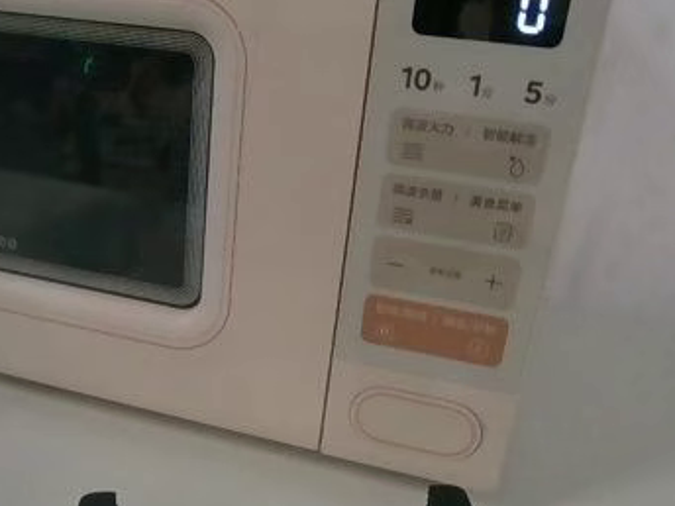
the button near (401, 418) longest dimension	6 centimeters.
